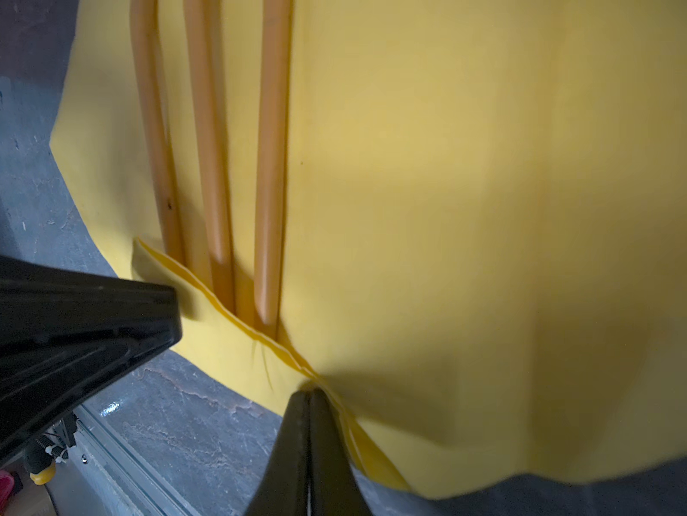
**From this vantage point, how far off is the point at 163,490?
A) 0.19 m
B) 0.58 m
C) 0.34 m**
A

**From this vantage point, how far off is the point at 83,421?
A) 0.27 m
B) 0.03 m
C) 0.13 m
D) 0.06 m**
A

**From this vantage point, how far off is the point at 407,434?
A) 0.12 m
B) 0.08 m**
B

**From this vantage point, how far off is the point at 246,84?
A) 0.08 m
B) 0.11 m
C) 0.05 m**
A

**From this vantage point, how far off is the point at 446,318?
A) 0.07 m
B) 0.12 m**
A

**From this vantage point, how far off is the point at 317,293?
A) 0.04 m
B) 0.08 m
C) 0.02 m**
B

